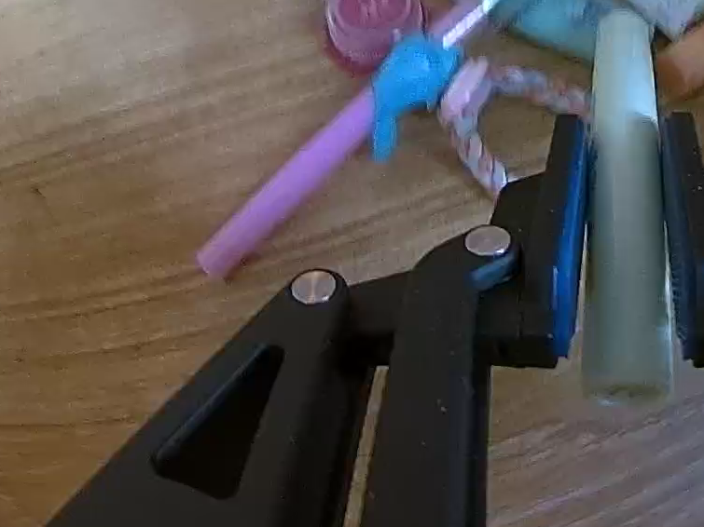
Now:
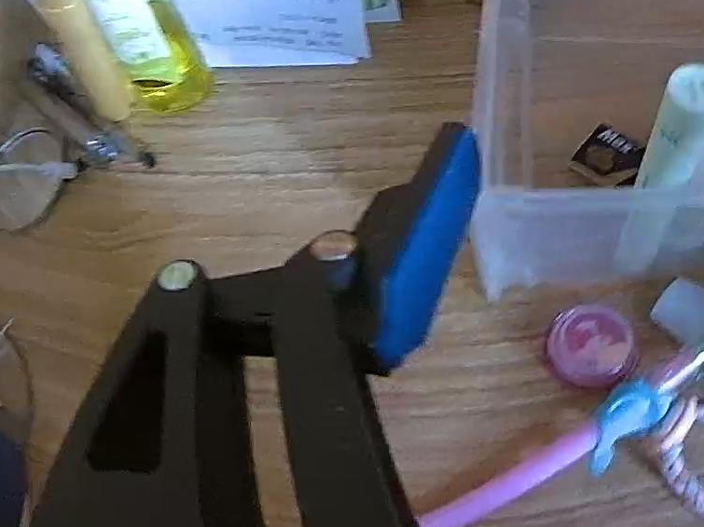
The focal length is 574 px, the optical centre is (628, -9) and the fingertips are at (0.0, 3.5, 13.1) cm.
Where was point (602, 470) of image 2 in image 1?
[387, 155]
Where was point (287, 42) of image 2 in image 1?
out of view
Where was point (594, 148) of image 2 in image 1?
out of view
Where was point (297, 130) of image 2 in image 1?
out of view
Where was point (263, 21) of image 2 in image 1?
out of view
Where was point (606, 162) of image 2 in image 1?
out of view
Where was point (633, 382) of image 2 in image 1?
[411, 38]
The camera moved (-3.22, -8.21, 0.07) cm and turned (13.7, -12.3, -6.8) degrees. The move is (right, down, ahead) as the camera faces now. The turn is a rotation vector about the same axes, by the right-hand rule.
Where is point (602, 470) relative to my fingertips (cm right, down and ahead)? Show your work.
Same point in image 1: (387, 155)
Lens distortion: too large to triangulate
Estimated depth: about 13.3 cm
Right of the camera: about -0.8 cm
Down from the camera: about 15.1 cm
Offset = (right, down, depth) - fingertips = (-0.8, 15.1, 13.3) - (0.0, 3.5, 13.1) = (-0.8, 11.6, 0.2) cm
If I closed now, would that point be between the fingertips? no
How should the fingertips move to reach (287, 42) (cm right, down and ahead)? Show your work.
Same point in image 1: out of view, so can't triangulate
Estimated depth: about 25.5 cm
Right of the camera: about -17.4 cm
Down from the camera: about 2.6 cm
Offset = (right, down, depth) - fingertips = (-17.4, 2.6, 25.5) - (0.0, 3.5, 13.1) = (-17.4, -0.9, 12.4) cm
If I closed now, would that point be between the fingertips? no
